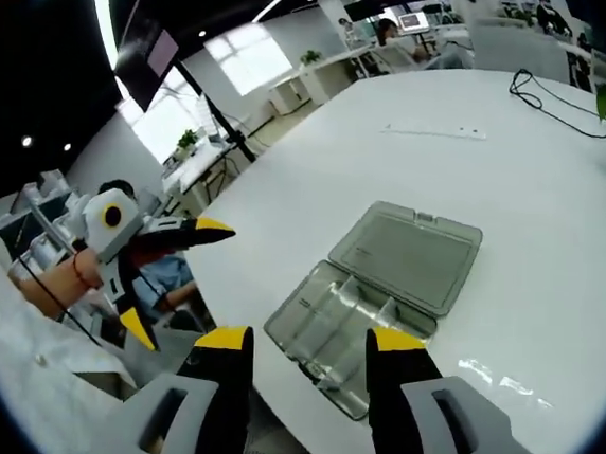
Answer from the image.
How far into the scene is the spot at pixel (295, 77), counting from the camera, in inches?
143.3 inches.
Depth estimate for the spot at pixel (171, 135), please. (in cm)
387.8 centimeters.
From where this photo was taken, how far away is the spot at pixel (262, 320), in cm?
31.9 centimeters.
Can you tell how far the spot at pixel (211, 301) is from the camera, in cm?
41.0 centimeters.
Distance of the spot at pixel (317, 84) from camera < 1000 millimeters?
No.
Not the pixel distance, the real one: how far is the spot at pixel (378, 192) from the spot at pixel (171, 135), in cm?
494.0 centimeters.
